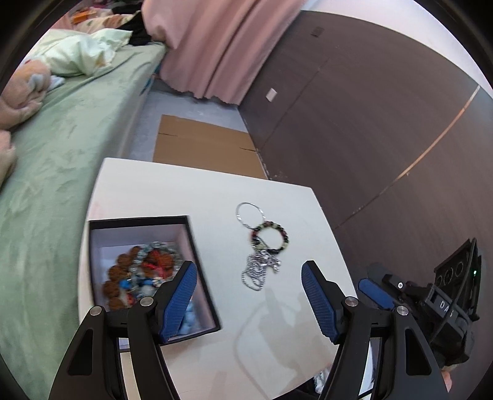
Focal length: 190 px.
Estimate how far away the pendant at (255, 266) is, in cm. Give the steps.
Actual size ≈ 3.7 cm
Endpoints: (247, 258), (266, 276)
Size in pixels = √((266 − 247)² + (276 − 258)²) = 26 px
Depth = focal length × actual size / size in pixels = 190 × 3.7 / 26 = 27.0 cm
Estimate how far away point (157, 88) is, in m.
1.183
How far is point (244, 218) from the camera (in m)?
0.297
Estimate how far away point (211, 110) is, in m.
1.364
